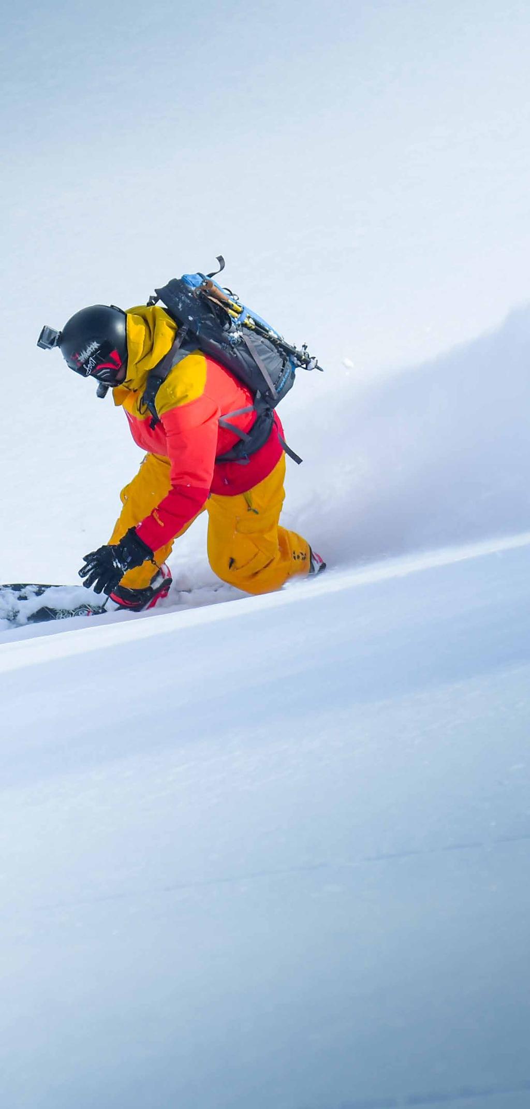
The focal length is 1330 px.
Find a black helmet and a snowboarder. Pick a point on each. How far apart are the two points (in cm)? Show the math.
Black helmet: pixel (96, 343), depth: about 419.5 cm
Snowboarder: pixel (183, 463), depth: about 423.0 cm
Difference across the image: about 46.6 cm
Depth difference = 423.0 - 419.5 = 3.5 cm
Distance = sqrt(difference across the image^2 + depth difference^2) = sqrt(46.6^2 + 3.5^2) = 46.7 cm
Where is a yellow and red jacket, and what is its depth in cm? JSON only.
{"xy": [189, 425], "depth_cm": 421.8}
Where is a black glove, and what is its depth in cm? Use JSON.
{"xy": [113, 563], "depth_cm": 435.4}
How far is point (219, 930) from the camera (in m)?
1.966
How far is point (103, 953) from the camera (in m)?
1.970
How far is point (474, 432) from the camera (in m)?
5.585
